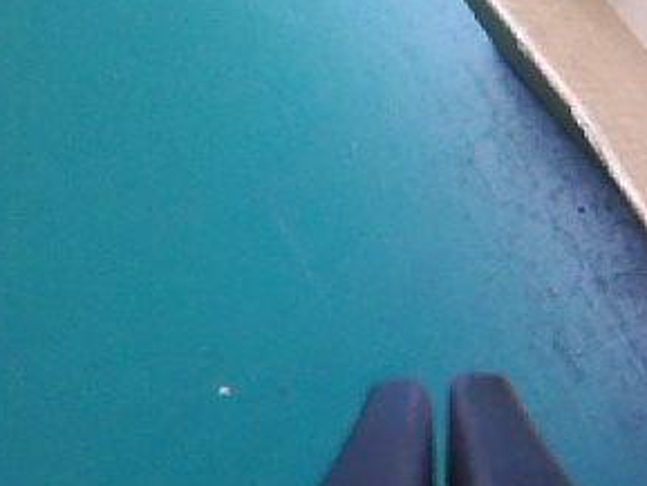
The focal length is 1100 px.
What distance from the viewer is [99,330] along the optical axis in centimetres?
45.2

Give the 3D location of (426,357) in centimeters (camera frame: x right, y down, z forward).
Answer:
(3.7, 4.1, 40.3)

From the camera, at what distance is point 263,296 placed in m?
0.43

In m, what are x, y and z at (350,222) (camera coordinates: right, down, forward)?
(0.010, -0.008, 0.420)

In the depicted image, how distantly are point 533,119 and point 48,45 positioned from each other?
21.3 centimetres

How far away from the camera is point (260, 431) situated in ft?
1.38

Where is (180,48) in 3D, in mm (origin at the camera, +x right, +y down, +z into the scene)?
(-58, -80, 458)

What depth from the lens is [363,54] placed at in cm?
42.8

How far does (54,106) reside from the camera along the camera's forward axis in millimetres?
475

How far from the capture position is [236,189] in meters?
0.44

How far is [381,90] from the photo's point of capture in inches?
16.66

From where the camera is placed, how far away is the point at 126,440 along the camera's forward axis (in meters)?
0.44

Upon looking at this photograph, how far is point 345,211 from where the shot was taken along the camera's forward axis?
1.383 feet

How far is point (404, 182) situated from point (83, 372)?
0.15 meters

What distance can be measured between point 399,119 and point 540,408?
12.0cm

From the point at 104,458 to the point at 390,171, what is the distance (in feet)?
0.51

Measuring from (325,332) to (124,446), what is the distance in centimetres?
9.1

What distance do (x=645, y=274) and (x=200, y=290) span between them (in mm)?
170
